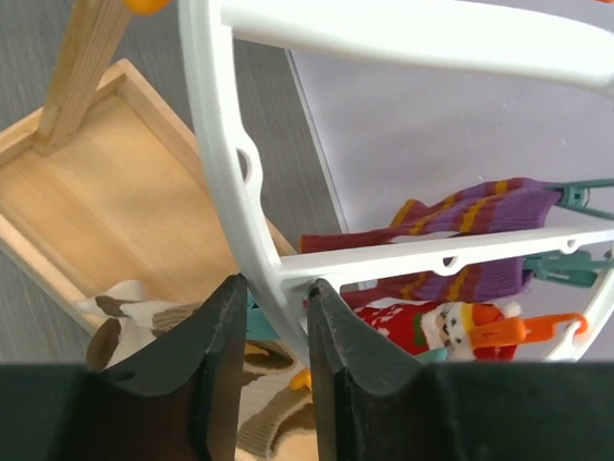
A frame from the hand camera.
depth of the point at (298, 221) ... 695 millimetres
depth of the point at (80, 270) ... 501 millimetres
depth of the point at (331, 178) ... 752 millimetres
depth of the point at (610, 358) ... 503 millimetres
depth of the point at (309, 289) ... 131 millimetres
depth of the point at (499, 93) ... 550 millimetres
